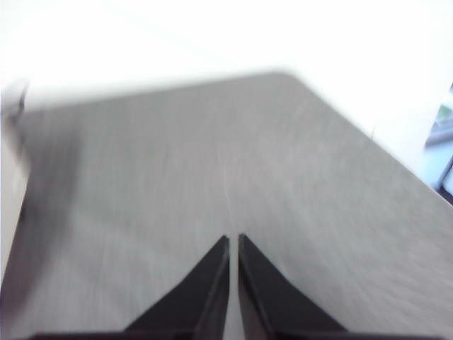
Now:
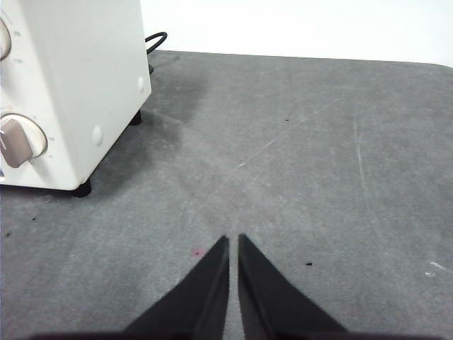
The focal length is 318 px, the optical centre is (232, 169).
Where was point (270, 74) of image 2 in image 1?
[139, 116]
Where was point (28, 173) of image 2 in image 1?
out of view
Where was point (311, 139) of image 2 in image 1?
[187, 184]
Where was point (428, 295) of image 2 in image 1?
hidden
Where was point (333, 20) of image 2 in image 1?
[182, 56]
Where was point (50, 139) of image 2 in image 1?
out of view
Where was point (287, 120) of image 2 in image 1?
[163, 169]
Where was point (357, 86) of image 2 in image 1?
[215, 114]
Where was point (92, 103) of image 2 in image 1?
out of view
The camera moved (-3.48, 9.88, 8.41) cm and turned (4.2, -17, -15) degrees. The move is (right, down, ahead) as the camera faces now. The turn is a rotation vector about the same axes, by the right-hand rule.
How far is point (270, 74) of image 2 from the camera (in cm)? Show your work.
In image 1: (139, 116)
Lens distortion: small
Corrected for the turn = (139, 116) rotated by (-4.2, 17, 15) degrees = (248, 132)
Disparity in y = 132 - 74 = 58 px
Pixels from centre = 132 - 169 = -37 px
Depth = (focal length × move down - pixels from centre × move ahead) / disparity = (318 × 9.88 - (-37) × 8.41) / 58 = (3141.84 - (-311.17)) / 58 = 3453.01 / 58 = 59.5 cm
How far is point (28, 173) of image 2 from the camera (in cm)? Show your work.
In image 1: out of view, so can't triangulate
Depth by eye ≈ 26.1 cm
